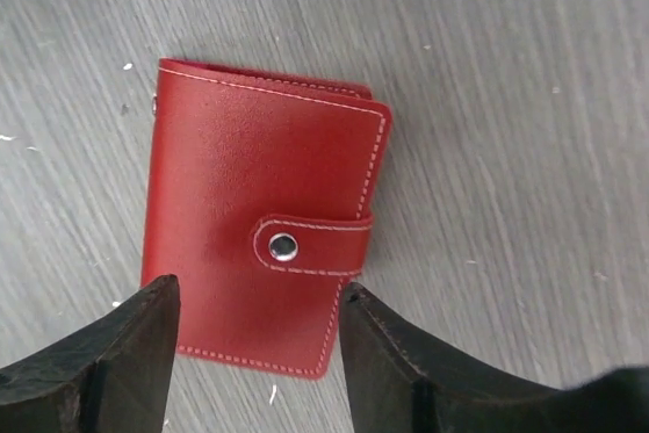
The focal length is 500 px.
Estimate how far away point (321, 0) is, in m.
0.165
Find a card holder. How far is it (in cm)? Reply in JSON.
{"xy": [267, 137], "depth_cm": 15.9}
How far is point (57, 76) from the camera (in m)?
0.180
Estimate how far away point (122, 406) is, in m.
0.094
